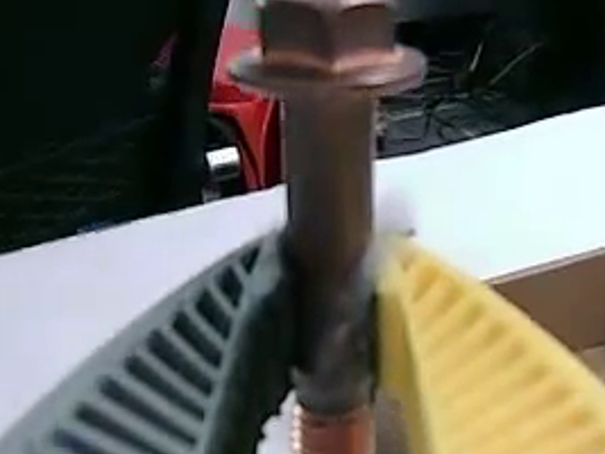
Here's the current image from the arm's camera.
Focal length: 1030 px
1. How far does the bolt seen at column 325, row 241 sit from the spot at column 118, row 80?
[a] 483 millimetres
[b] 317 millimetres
a
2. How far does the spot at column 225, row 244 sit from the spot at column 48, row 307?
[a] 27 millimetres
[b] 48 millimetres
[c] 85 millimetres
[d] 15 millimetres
c
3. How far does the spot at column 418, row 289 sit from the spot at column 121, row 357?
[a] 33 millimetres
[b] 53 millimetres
a
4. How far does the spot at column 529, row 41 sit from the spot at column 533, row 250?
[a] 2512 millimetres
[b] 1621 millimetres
b
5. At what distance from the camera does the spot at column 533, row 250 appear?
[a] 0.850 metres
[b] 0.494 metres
b
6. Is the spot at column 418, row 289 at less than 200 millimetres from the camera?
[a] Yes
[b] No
a
